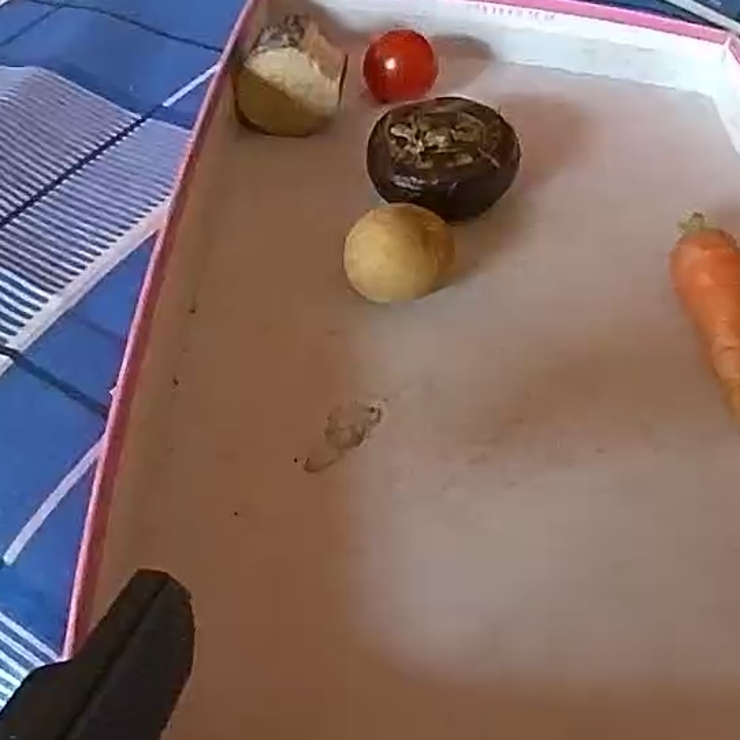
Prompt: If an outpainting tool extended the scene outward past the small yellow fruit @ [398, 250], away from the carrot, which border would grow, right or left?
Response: left

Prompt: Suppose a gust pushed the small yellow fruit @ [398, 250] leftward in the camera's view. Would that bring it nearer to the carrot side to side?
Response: no

